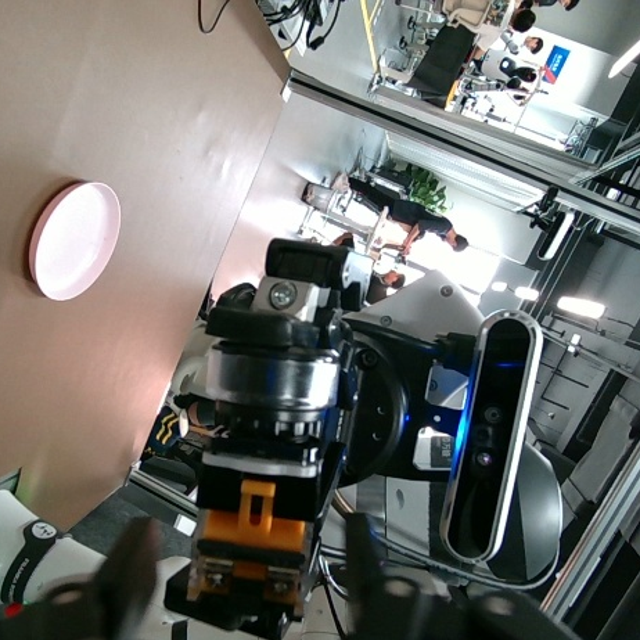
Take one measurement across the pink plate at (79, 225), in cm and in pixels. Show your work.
Real size ≈ 18.5 cm
Opposite edges: (54, 298), (92, 183)
Apparent size = √((92 − 54)² + (298 − 183)²) = 121 px
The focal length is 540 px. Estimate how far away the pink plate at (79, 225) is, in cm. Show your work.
Depth = focal length × real size / apparent size = 540 × 18.5 / 121 = 82.6 cm
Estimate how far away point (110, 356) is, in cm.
113.1
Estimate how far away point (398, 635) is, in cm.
9.7
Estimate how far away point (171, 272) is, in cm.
124.1
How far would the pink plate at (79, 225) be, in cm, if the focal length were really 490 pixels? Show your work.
Depth = focal length × real size / apparent size = 490 × 18.5 / 121 = 74.9 cm
